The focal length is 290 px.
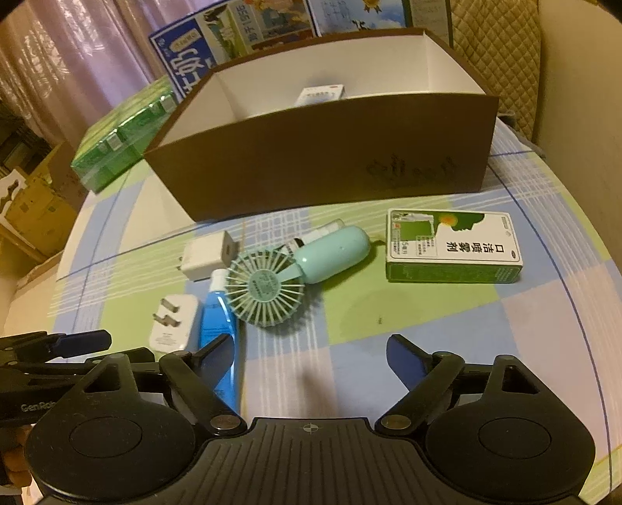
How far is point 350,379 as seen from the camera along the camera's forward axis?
0.681ft

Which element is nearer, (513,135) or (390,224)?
(390,224)

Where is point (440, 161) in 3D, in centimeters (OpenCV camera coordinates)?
(12.1, -9.9, 23.8)

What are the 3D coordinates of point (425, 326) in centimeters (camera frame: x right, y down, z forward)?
(9.0, 4.5, 21.3)

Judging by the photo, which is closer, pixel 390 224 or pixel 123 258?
pixel 390 224

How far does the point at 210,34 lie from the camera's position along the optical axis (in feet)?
1.167

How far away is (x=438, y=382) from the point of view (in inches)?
2.85

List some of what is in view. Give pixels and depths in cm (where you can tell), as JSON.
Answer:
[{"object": "mint hand fan", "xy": [287, 278], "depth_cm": 22.2}, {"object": "blue tube", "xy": [218, 330]}, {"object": "small medicine carton", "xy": [320, 94], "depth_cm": 36.5}, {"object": "white charger", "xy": [205, 255], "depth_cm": 27.9}, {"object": "brown box", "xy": [319, 166], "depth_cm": 26.0}, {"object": "green shrink-wrapped pack", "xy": [120, 136], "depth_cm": 43.8}]

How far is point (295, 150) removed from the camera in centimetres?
24.5

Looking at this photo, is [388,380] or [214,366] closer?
[214,366]

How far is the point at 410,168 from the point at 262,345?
0.209 m

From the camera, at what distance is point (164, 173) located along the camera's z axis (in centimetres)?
27.0

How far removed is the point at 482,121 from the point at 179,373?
0.267 m

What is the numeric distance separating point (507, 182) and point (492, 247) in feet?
0.420

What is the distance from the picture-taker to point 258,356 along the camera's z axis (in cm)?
23.6

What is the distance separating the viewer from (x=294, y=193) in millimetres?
293

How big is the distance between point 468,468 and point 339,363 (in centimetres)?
18.1

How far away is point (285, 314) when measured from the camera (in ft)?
0.731
